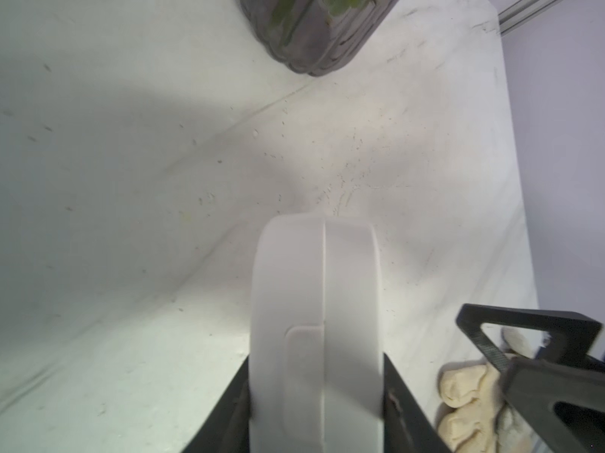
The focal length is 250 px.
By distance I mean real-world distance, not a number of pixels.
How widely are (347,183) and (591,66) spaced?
56.5 cm

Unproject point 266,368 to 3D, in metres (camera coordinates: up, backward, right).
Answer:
(-0.036, -0.071, -0.010)

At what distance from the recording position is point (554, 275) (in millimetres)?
486

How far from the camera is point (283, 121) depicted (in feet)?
0.64

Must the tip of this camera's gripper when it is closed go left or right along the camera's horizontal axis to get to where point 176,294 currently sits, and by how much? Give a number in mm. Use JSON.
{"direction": "left", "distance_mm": 77}

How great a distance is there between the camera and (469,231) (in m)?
0.34

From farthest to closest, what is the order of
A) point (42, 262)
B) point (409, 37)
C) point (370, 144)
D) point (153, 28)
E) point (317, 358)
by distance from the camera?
point (409, 37) > point (370, 144) > point (153, 28) > point (42, 262) > point (317, 358)

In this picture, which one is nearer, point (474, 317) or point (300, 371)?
point (300, 371)

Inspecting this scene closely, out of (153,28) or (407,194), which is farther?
(407,194)

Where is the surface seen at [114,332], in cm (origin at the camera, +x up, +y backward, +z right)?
(-5.0, -13.4, -9.3)

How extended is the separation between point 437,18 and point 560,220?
0.44m

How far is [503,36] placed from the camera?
51.9 centimetres

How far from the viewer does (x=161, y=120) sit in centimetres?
15.2

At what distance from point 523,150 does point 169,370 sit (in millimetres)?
691

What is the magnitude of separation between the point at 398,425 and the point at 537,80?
69.3cm

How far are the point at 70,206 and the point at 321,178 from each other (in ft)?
0.50

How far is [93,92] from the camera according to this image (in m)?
0.14

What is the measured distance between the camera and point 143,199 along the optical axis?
144 millimetres

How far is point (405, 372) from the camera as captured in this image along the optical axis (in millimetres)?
247

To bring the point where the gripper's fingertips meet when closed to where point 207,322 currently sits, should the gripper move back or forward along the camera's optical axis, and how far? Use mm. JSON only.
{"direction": "forward", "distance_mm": 61}

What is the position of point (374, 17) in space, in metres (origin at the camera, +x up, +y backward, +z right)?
(0.131, -0.166, 0.049)

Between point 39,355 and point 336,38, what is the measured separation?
9.08 inches

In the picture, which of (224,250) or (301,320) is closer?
(301,320)

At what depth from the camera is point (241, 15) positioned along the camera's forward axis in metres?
0.18

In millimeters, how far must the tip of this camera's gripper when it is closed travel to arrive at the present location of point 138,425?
108

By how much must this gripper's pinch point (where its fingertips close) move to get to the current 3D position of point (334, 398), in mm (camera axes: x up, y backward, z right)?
(6, 26, 3)

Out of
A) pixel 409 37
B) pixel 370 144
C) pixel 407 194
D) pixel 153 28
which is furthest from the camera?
pixel 409 37
